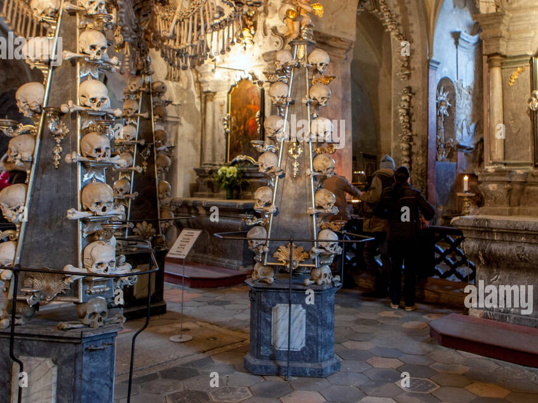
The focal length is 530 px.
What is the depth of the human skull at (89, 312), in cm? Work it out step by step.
Opposite edges: (93, 297), (93, 328)
Actual size ≈ 16.6 cm
Size in pixels = 328 - 297 = 31 px
Depth = focal length * actual size / size in pixels = 530 * 16.6 / 31 = 283.8 cm
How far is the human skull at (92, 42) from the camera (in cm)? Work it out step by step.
Opposite edges: (92, 29), (92, 59)
Actual size ≈ 18.0 cm
Size in pixels = 59 - 29 = 30 px
Depth = focal length * actual size / size in pixels = 530 * 18.0 / 30 = 318.0 cm
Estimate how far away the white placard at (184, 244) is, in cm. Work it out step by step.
Opposite edges: (166, 256), (200, 230)
Actual size ≈ 39.7 cm
Size in pixels = sqrt((200 - 166)^2 + (256 - 230)^2) = 43 px
Depth = focal length * actual size / size in pixels = 530 * 39.7 / 43 = 489.3 cm
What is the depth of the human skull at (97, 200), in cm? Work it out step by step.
Opposite edges: (97, 181), (97, 215)
Actual size ≈ 19.1 cm
Size in pixels = 215 - 181 = 34 px
Depth = focal length * actual size / size in pixels = 530 * 19.1 / 34 = 297.7 cm
